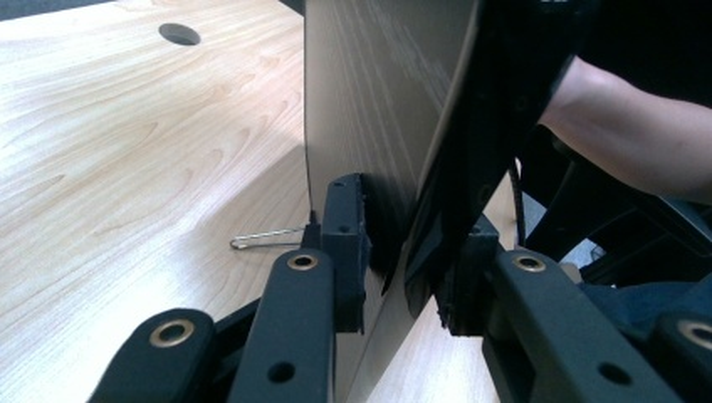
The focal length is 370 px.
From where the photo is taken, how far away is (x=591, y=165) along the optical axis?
443 millimetres

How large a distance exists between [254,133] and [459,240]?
1.214 ft

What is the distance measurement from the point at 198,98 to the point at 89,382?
0.294 m

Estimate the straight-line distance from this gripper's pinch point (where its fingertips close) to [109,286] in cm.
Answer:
23.7

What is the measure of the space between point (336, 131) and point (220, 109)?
0.266 m

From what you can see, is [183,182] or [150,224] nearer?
[150,224]

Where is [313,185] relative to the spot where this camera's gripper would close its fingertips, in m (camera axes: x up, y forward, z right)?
(0.017, 0.227, -0.049)

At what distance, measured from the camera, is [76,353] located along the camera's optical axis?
0.222m

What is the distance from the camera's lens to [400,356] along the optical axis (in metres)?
0.312

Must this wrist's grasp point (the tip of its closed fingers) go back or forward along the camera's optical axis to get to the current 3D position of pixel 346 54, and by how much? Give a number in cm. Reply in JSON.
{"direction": "forward", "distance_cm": 4.9}

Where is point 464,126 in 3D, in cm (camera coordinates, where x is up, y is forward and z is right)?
(1.1, 5.5, 1.7)

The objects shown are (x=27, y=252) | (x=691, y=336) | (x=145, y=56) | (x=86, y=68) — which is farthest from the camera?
(x=145, y=56)

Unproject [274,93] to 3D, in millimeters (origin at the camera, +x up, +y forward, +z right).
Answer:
(140, 470, -105)

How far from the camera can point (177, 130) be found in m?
0.365

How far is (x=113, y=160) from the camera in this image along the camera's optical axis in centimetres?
31.4

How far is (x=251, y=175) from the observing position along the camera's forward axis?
368 mm

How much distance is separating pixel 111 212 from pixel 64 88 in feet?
0.501

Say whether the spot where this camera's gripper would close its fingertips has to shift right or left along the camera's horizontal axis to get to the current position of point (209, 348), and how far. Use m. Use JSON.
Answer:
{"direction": "left", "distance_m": 0.033}

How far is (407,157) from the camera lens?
0.073 meters

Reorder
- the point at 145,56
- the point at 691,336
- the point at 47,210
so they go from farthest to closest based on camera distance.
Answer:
the point at 145,56 → the point at 47,210 → the point at 691,336

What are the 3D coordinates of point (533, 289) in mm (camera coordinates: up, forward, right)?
(-16, 66, 32)

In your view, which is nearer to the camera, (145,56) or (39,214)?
(39,214)

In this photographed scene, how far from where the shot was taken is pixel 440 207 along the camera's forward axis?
0.220 feet

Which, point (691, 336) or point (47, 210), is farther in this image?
point (47, 210)

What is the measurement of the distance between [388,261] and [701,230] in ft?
1.729

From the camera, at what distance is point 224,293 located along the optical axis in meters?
0.283

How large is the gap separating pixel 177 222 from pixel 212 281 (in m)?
0.061
